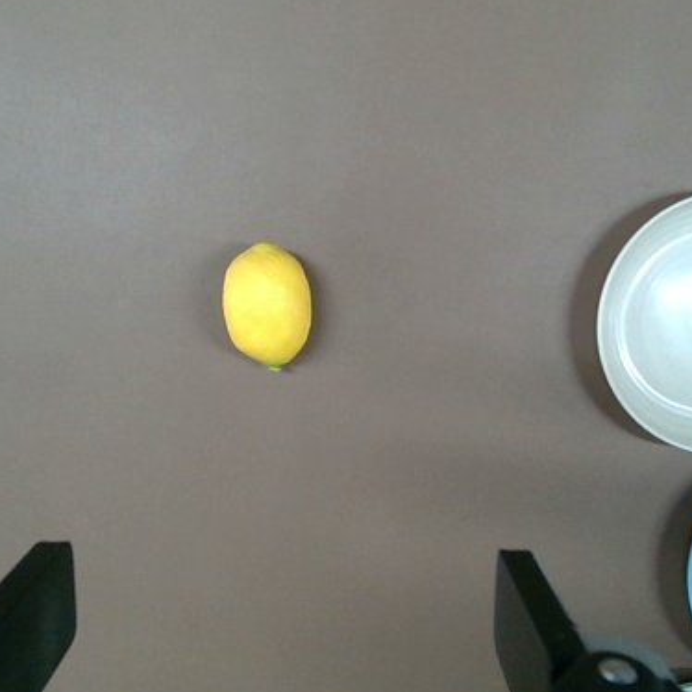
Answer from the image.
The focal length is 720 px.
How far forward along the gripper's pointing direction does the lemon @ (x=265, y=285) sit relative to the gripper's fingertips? 33.1 centimetres
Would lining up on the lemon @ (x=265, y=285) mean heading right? no
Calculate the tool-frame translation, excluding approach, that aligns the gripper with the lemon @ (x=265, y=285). 3.5 centimetres left; 5.2 centimetres up
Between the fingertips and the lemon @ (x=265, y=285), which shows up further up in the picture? the lemon @ (x=265, y=285)
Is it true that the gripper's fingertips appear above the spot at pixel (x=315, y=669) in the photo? yes
